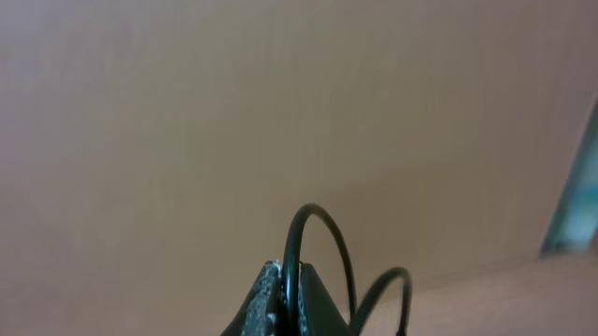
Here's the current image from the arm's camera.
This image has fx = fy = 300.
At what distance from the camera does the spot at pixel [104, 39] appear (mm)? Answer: 262 millimetres, roughly.
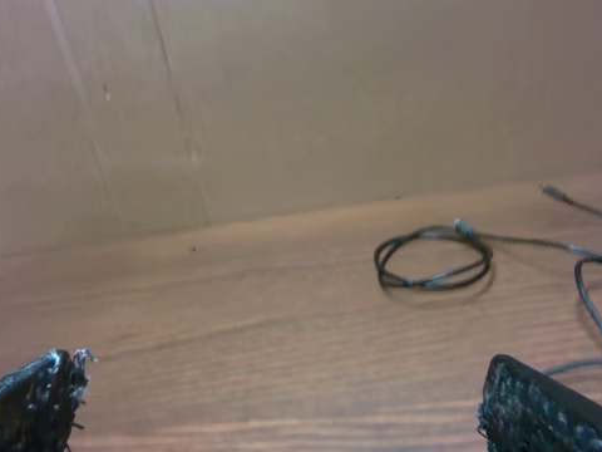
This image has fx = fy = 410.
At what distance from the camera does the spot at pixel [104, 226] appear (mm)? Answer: 660 millimetres, roughly.
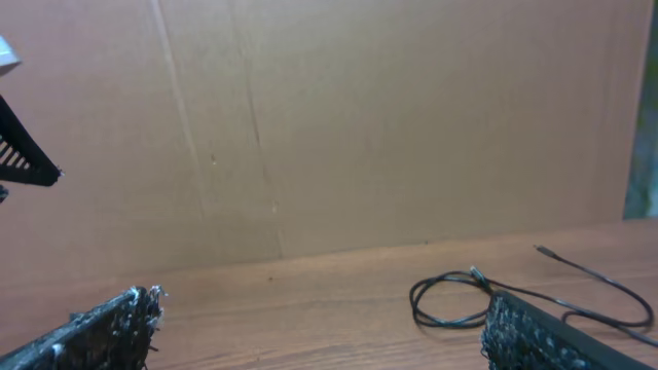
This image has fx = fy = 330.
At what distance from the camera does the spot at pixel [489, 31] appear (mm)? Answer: 553 millimetres, roughly.
